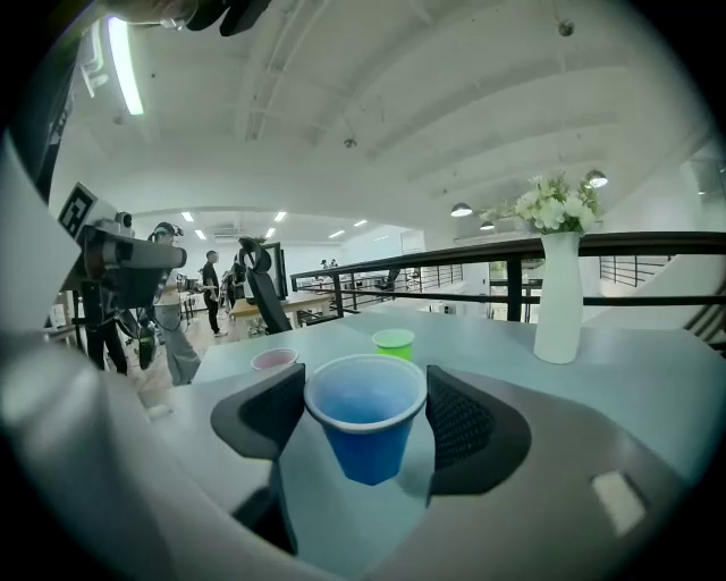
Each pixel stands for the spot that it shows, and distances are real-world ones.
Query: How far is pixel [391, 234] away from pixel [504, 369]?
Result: ~5.93 m
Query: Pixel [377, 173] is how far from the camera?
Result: ~3.78 m
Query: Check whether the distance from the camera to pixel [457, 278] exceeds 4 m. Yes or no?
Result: yes
